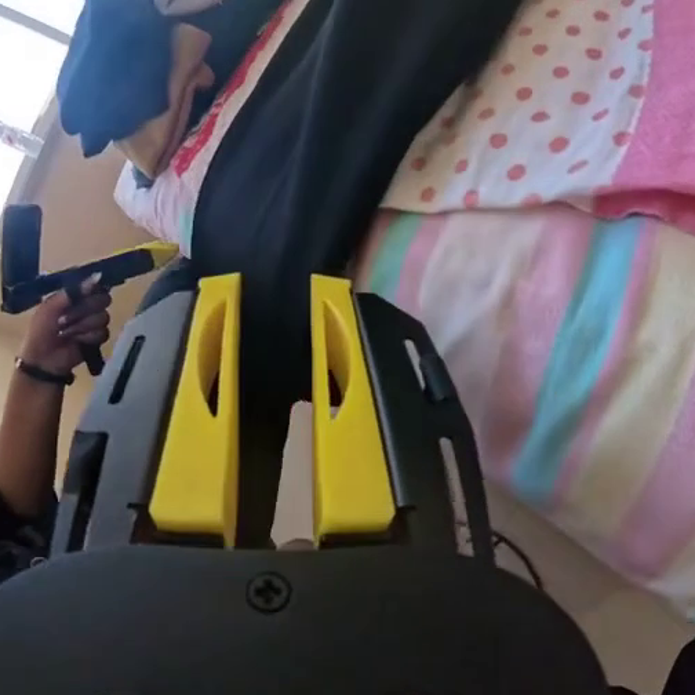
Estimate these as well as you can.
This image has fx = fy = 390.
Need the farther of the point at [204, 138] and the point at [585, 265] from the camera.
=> the point at [204, 138]
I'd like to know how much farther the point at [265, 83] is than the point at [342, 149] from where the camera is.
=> roughly 9.6 centimeters
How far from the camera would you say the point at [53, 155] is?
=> roughly 93.6 centimeters
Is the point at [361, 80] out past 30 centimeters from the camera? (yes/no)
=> no
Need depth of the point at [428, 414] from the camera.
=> roughly 8.4 centimeters
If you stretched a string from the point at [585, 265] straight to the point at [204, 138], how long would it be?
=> roughly 41.6 centimeters
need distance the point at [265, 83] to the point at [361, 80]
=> roughly 15.3 centimeters
